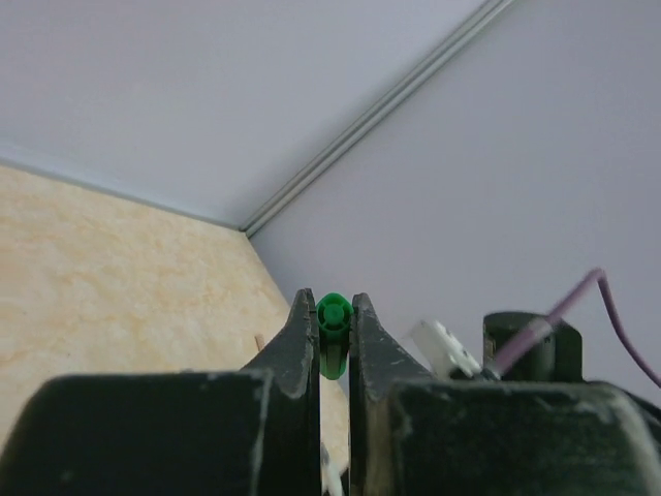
the spot at (489, 59) z distance from camera: 77.7 cm.
Euclidean distance the spot at (489, 59) to the spot at (290, 50): 41.4 cm.
the spot at (642, 117) camera depth: 67.2 cm.
distance the spot at (505, 106) to the spot at (642, 117): 21.9 cm.
